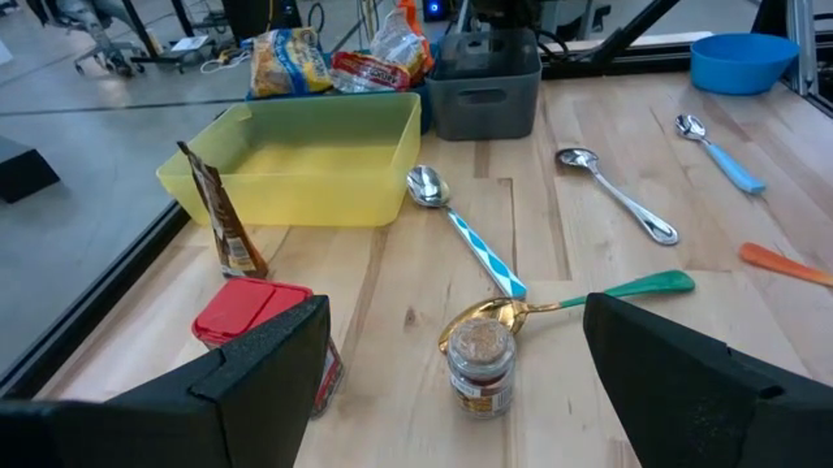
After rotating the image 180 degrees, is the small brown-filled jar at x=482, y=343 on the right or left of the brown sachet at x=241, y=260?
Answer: left
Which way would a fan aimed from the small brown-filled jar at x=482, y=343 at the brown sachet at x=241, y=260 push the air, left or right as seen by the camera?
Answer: left
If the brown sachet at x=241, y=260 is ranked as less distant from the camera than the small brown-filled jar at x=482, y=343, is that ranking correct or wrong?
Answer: wrong
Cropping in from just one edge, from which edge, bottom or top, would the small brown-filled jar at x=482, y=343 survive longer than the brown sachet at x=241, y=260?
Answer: top
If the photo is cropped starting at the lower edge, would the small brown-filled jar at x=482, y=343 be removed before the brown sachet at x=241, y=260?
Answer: yes
